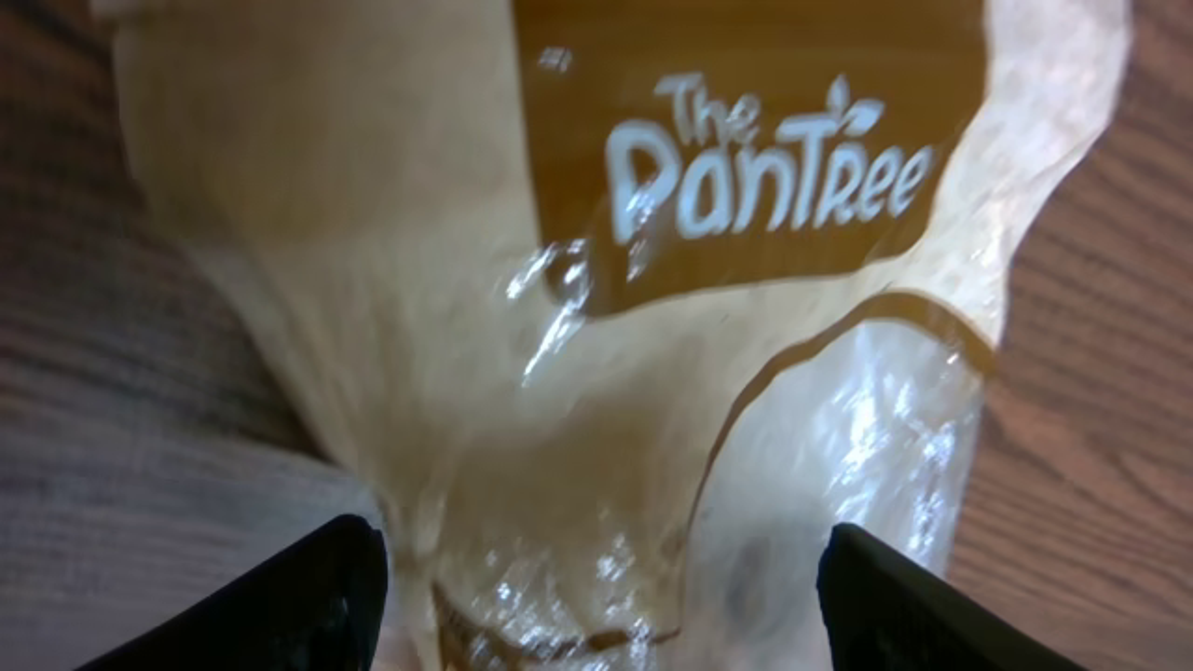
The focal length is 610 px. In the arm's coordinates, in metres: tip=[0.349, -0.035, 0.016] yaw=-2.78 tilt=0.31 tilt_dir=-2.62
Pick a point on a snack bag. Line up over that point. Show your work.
Snack bag: at (603, 235)
Going straight down, the gripper lands at: (552, 458)
Offset right in the image ~ -0.001 m
Offset up in the image ~ 0.053 m
Image right, in the arm's axes = (cos(yaw), sin(yaw)) = (cos(-2.78), sin(-2.78)) = (-0.935, -0.354)
Image up, in the arm's axes = (-sin(yaw), cos(yaw)) = (0.354, -0.935)
Move = offset right * image right + offset up * image up = -0.001 * (-0.935, -0.354) + 0.053 * (0.354, -0.935) = (0.020, -0.049) m
New position = tip + move = (0.349, -0.035) + (0.020, -0.049) = (0.369, -0.084) m
Distance to move = sqrt(0.020**2 + (-0.049)**2) = 0.053 m
Lined up to begin with (within 0.02 m)? 0.053 >= 0.02, so no
